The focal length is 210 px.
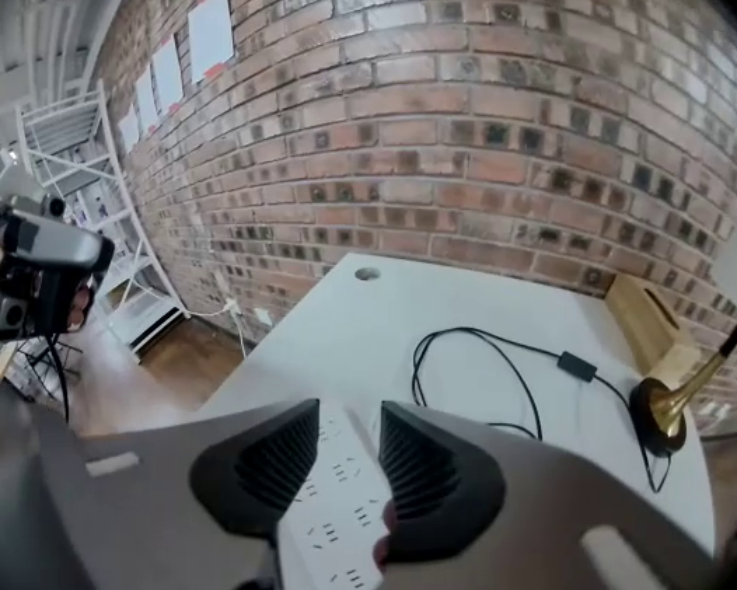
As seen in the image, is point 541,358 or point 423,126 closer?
point 541,358

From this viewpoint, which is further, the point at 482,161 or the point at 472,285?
the point at 472,285

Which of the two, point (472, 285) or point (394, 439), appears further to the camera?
point (472, 285)

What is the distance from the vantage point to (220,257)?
0.827m

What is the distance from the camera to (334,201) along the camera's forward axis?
504 mm

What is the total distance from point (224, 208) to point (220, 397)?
2.287 ft

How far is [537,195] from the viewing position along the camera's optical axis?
33.6 cm

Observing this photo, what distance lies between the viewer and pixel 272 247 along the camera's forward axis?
0.672m

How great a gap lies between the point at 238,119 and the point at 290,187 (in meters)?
0.267

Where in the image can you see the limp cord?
[477, 332]

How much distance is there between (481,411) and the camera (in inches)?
8.81

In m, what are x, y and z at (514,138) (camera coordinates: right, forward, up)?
(0.272, 0.295, 0.284)

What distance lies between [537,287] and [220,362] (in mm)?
1617

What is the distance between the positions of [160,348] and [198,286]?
0.794 meters

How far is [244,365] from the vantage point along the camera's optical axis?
28.7 cm

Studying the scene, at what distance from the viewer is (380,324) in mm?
353

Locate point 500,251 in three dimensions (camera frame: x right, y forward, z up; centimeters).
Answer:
(29.5, 42.9, 9.6)

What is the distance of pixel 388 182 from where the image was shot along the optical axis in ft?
1.423
